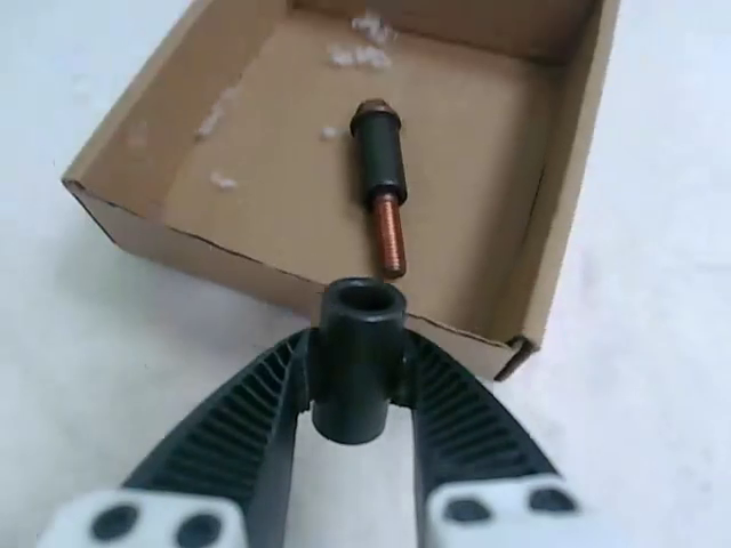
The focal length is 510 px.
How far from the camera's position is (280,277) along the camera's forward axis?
0.544 ft

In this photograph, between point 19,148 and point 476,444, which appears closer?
point 476,444

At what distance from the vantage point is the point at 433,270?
0.650 feet

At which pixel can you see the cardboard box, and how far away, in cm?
(173, 240), 17.3 cm

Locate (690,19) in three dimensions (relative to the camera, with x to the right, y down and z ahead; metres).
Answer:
(0.161, -0.130, 0.263)

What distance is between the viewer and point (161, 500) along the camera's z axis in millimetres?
75

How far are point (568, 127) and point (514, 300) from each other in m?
0.071

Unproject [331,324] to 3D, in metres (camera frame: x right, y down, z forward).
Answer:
(-0.009, 0.011, 0.112)

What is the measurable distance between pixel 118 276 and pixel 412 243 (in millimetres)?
116

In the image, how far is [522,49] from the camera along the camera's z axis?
0.242 metres

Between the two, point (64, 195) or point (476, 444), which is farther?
point (64, 195)

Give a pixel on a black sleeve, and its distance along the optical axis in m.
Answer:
(362,383), 0.116 m

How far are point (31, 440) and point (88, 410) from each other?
0.78 inches

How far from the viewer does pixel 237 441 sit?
9.1 centimetres

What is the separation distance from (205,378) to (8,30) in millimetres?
237

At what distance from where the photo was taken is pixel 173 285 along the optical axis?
199 mm

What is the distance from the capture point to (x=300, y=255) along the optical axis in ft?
0.664

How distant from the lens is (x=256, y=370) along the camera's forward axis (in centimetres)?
11.2

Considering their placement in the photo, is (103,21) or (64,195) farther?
(103,21)
